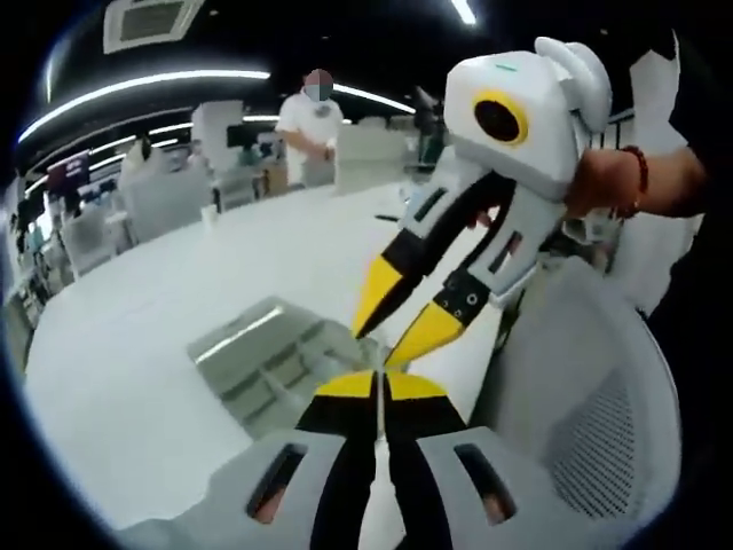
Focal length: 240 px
Query: Given the point at x=205, y=112 and the point at x=501, y=345, return the one farther from the camera.
Result: point at x=205, y=112
Query: The point at x=355, y=126 is how far from the camera (cm)? Just the number.
Result: 111.7
Query: What's the camera depth reading for the point at x=305, y=204 (cm)? Just the number.
Result: 102.2
Query: What is the true 3D distance from the point at x=205, y=112 to the point at x=355, y=126 (cm)? Just the number.
Result: 446.0
Query: What's the z-distance of the point at x=228, y=195 from the camera (cm)? Just the number.
Result: 249.6
